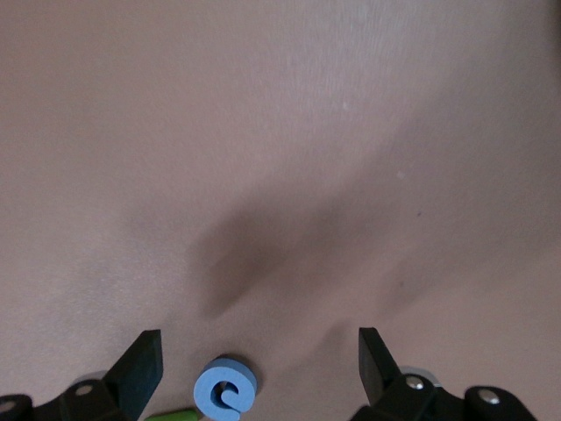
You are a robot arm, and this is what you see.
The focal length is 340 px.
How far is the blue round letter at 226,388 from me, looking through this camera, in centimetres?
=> 17.8 centimetres
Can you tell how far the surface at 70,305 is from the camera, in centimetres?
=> 17.9 centimetres
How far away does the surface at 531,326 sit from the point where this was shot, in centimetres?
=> 17.4 centimetres
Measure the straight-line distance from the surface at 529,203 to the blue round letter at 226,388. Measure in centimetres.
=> 18.0 centimetres
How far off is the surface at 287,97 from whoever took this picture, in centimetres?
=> 16.0 centimetres
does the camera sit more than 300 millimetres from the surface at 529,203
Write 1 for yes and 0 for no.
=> 0
